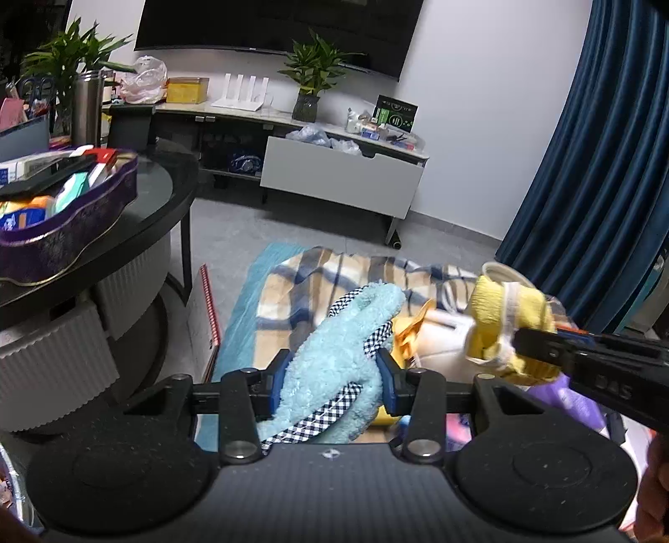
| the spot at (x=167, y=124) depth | 116.6 centimeters |
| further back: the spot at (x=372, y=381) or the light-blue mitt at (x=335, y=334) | The light-blue mitt at (x=335, y=334) |
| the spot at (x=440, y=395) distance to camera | 8.3 centimeters |
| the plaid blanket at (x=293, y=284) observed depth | 39.1 centimeters |
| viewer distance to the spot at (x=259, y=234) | 128.2 centimeters |
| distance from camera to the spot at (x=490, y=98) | 132.0 centimeters |
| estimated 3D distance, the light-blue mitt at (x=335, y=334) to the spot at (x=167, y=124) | 150.7 centimeters |
